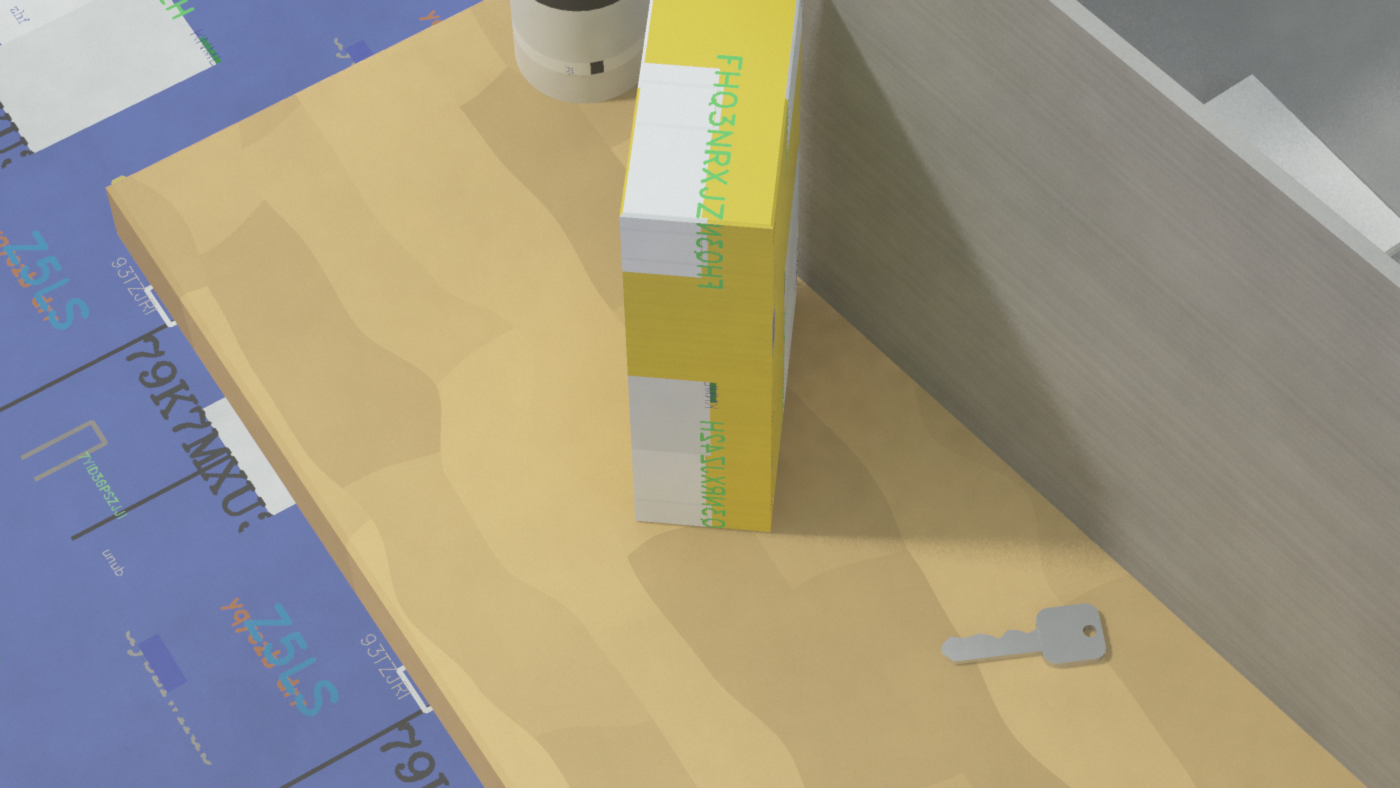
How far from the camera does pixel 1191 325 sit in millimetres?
967

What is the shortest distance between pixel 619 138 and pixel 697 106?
0.633 feet

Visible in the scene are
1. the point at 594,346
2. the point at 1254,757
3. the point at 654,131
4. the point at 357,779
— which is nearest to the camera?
the point at 654,131

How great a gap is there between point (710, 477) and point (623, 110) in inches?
6.26

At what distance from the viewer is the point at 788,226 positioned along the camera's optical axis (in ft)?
3.440

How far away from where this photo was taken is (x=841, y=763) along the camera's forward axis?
1056 mm

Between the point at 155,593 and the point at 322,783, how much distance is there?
0.138 m

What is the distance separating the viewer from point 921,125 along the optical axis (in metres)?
1.019

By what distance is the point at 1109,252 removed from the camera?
3.210 feet

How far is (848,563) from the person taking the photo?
42.95 inches

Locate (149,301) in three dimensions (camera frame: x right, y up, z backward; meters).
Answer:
(-0.289, 0.049, -1.945)

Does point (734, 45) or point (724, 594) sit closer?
point (734, 45)

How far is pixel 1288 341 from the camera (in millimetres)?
933

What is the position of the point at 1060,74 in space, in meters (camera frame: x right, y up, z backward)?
(0.092, 0.081, -0.942)

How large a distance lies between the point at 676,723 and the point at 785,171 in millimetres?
169

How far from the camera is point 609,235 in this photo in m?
1.154

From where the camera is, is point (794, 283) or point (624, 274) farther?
point (794, 283)
